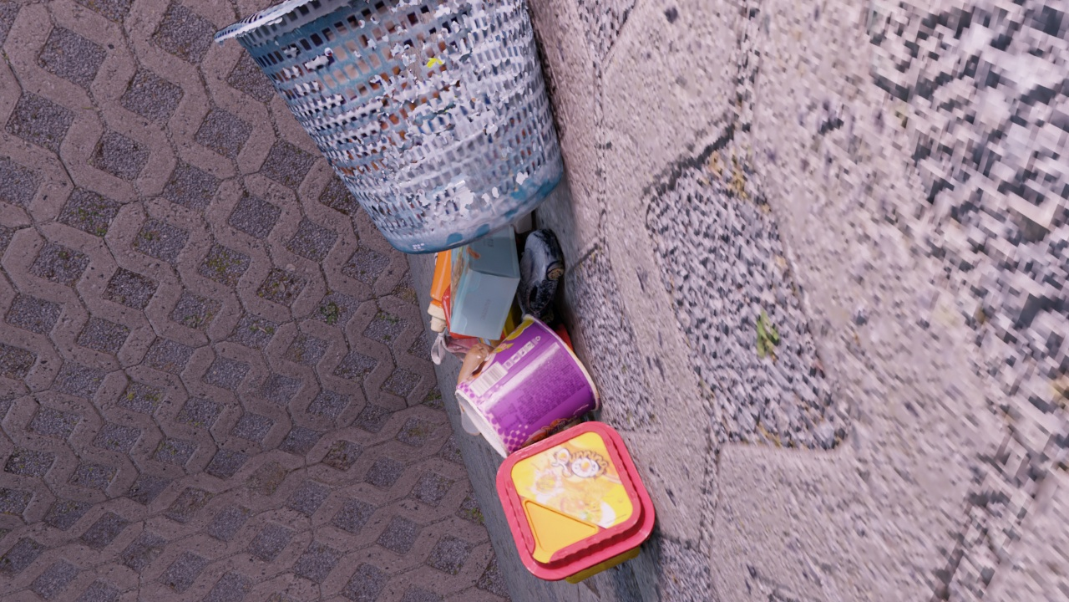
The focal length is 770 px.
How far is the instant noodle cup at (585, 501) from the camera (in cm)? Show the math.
Endpoints: (545, 438), (603, 570)
Real span: about 12.6 cm
Span in the image = sqrt((603 - 545)^2 + (570 - 438)^2) = 144 px
Distance from the camera = focal length * real span / span in the image = 770 * 12.6 / 144 = 67.4 cm
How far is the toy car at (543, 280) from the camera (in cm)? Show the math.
Endpoints: (549, 229), (532, 316)
Real span: about 8.3 cm
Span in the image = sqrt((549 - 532)^2 + (316 - 229)^2) = 89 px
Distance from the camera = focal length * real span / span in the image = 770 * 8.3 / 89 = 71.8 cm
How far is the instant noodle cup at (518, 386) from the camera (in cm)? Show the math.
Endpoints: (465, 429), (559, 336)
Real span: about 12.2 cm
Span in the image = sqrt((559 - 465)^2 + (429 - 336)^2) = 132 px
Distance from the camera = focal length * real span / span in the image = 770 * 12.2 / 132 = 71.2 cm
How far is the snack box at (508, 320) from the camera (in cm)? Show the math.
Endpoints: (440, 304), (521, 321)
Real span: about 9.6 cm
Span in the image = sqrt((521 - 440)^2 + (321 - 304)^2) = 83 px
Distance from the camera = focal length * real span / span in the image = 770 * 9.6 / 83 = 89.1 cm
